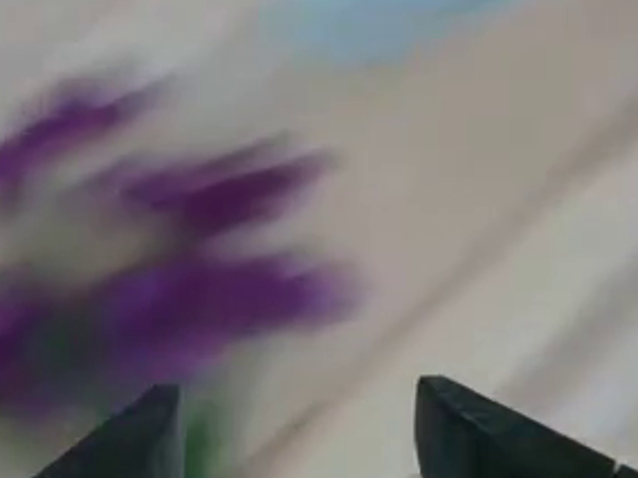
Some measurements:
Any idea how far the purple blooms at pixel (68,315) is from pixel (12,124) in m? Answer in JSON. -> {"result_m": 0.06}
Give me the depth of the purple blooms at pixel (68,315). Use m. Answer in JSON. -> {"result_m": 0.22}
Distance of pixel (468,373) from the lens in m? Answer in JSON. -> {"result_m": 0.28}
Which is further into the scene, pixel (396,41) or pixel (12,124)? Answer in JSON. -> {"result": "pixel (396,41)"}
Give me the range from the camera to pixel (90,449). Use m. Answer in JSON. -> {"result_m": 0.08}
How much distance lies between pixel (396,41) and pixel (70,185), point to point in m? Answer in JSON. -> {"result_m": 0.13}
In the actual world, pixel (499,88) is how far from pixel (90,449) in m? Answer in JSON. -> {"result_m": 0.24}
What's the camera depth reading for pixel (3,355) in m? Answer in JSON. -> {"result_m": 0.21}
